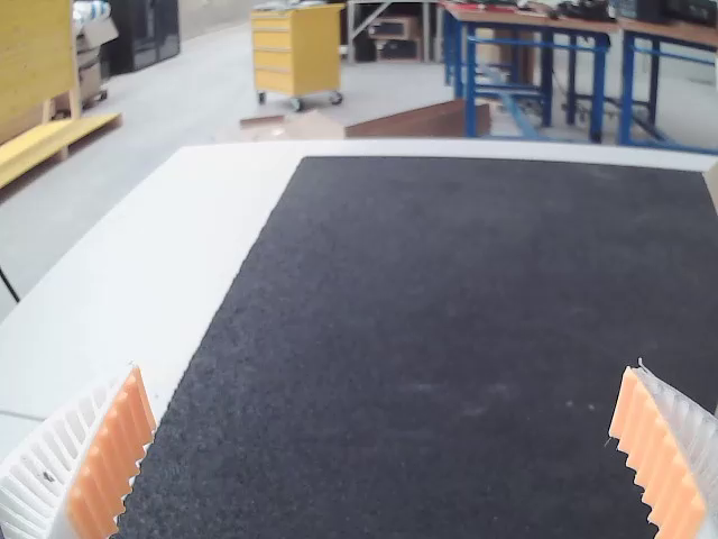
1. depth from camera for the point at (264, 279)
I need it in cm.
~59.6cm.
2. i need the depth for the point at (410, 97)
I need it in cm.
~450.7cm.
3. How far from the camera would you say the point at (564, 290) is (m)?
~0.567m.
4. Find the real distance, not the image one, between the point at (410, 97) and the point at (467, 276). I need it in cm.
~415.1cm.
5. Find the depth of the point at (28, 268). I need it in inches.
~88.0in.
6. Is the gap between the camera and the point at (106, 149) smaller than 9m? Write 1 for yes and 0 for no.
1
